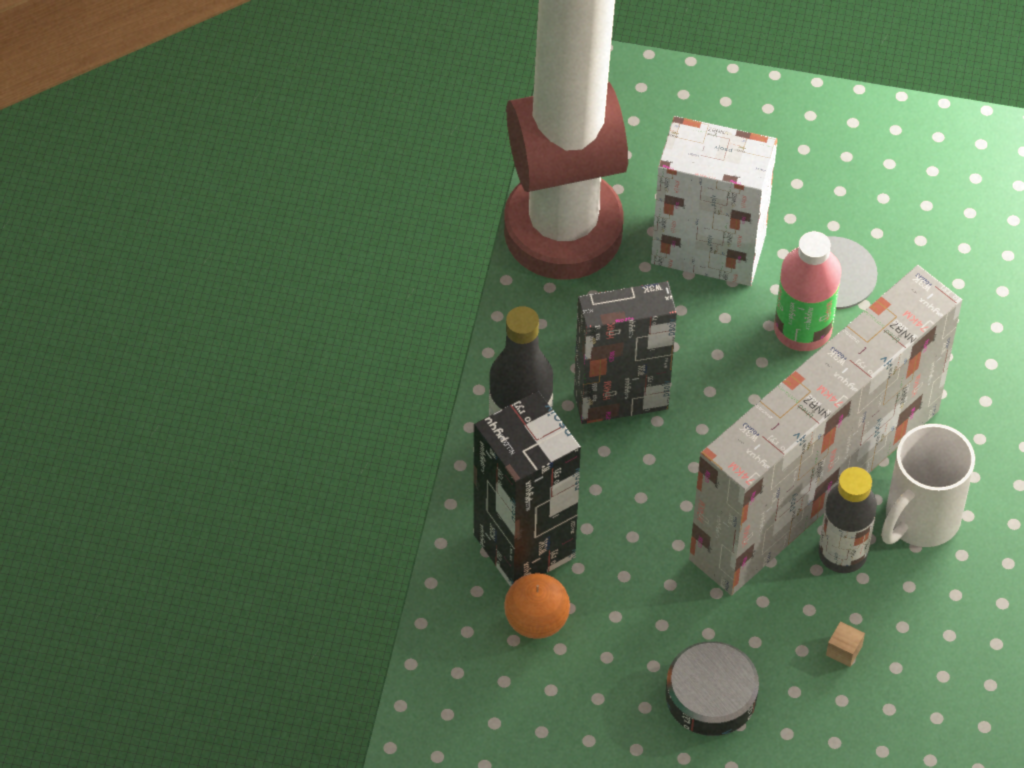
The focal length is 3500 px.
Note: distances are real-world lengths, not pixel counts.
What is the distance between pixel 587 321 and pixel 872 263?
38.4cm

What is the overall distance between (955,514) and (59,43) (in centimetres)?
171.3

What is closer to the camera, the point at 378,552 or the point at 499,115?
the point at 378,552

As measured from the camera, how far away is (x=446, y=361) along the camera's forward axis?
4.317 m

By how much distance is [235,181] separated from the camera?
4462 millimetres

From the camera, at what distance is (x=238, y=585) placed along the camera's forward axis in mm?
4143

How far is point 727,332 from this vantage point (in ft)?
11.414

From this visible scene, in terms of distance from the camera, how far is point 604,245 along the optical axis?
3493mm

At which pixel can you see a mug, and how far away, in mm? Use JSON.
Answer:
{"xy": [928, 486], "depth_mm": 3261}

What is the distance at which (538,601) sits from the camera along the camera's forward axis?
324.8cm

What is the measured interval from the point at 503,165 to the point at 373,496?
20.41 inches

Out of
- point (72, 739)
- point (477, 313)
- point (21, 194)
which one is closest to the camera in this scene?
point (477, 313)

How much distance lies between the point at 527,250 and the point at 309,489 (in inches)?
31.99

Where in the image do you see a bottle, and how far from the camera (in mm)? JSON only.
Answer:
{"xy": [807, 294], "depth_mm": 3385}

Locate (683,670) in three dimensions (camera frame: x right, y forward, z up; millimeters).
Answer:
(158, 3233, -265)

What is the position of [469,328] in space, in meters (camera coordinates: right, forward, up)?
(-0.053, 4.344, 0.069)

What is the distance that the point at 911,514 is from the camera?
3.307 meters

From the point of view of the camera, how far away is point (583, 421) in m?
3.414

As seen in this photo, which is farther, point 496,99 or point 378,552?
point 496,99
